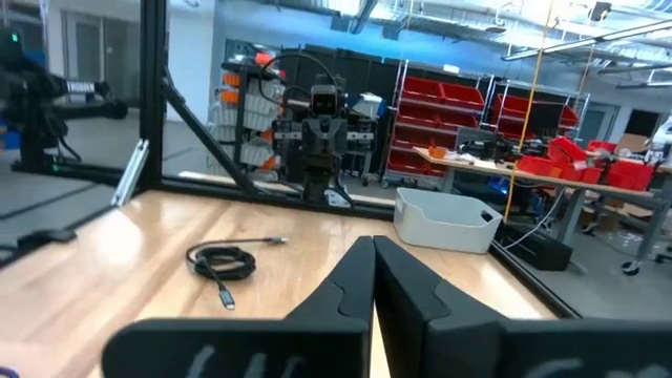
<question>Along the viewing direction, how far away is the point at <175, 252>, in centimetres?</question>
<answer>approximately 48.3 centimetres</answer>
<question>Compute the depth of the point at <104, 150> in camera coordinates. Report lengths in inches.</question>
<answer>approximately 137.8 inches</answer>
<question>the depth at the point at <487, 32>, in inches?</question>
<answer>approximately 177.8 inches</answer>
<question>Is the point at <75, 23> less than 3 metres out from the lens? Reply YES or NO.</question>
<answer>NO</answer>
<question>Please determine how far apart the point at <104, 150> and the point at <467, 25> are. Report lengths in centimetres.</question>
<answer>approximately 457.2 centimetres</answer>
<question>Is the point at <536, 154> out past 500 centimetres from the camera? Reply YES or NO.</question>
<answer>NO</answer>
